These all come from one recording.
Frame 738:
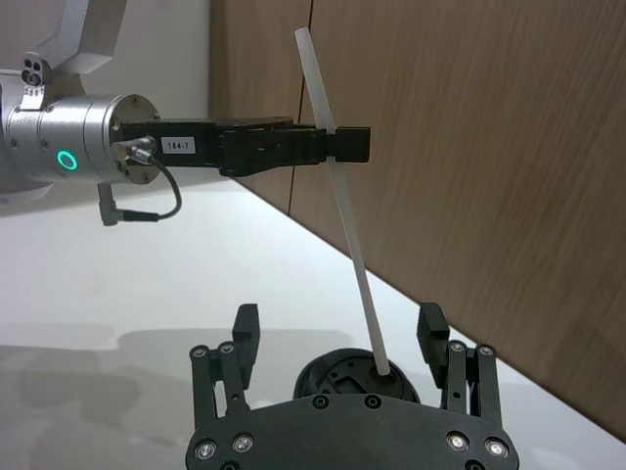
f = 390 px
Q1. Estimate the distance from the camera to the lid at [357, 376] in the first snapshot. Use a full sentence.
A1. The estimated depth of the lid at [357, 376] in the first snapshot from the camera is 270 mm.

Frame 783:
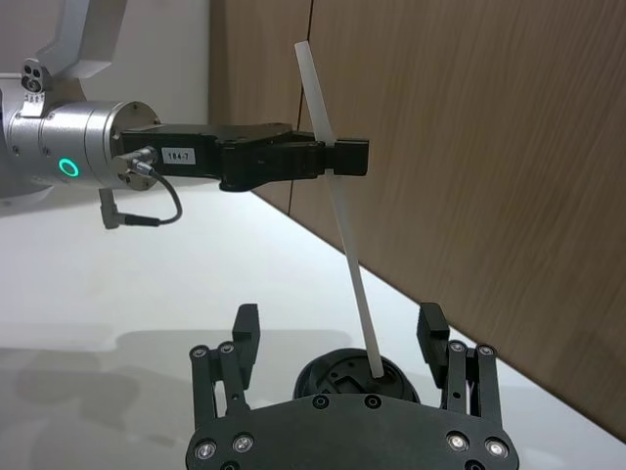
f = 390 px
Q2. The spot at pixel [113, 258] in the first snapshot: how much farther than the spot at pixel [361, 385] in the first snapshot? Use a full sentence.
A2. Relative to the camera, the spot at pixel [113, 258] in the first snapshot is deeper than the spot at pixel [361, 385] in the first snapshot by 269 mm.

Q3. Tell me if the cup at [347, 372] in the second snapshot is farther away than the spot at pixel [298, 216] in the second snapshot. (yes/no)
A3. no

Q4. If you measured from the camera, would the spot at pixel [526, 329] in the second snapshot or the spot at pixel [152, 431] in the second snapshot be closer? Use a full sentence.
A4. Comparing the spot at pixel [526, 329] in the second snapshot and the spot at pixel [152, 431] in the second snapshot, the smaller distance from the camera belongs to the spot at pixel [152, 431] in the second snapshot.

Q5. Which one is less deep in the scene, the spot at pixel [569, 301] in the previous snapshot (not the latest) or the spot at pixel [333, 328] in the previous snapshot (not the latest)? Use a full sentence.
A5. Between the spot at pixel [333, 328] in the previous snapshot (not the latest) and the spot at pixel [569, 301] in the previous snapshot (not the latest), the nearer to the camera turns out to be the spot at pixel [569, 301] in the previous snapshot (not the latest).

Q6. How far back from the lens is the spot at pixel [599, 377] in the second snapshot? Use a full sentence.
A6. Along the camera's viewing axis, the spot at pixel [599, 377] in the second snapshot is 382 mm out.

